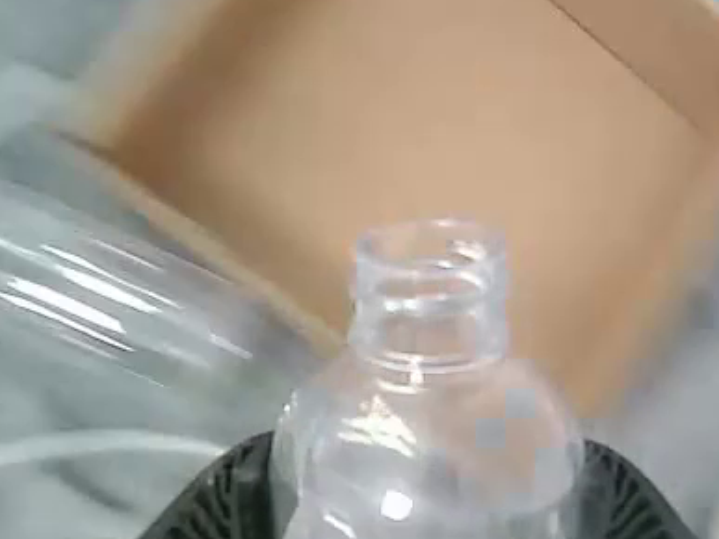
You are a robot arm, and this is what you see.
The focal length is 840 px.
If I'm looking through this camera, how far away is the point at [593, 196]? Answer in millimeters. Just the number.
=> 362
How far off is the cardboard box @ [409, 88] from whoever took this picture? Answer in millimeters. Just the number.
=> 364
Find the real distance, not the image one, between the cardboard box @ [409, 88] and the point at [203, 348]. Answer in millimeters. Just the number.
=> 142
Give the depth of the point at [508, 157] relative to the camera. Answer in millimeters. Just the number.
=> 363
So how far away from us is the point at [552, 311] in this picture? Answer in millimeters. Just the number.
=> 349
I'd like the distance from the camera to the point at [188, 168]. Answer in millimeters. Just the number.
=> 344
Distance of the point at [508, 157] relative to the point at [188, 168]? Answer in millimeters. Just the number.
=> 132
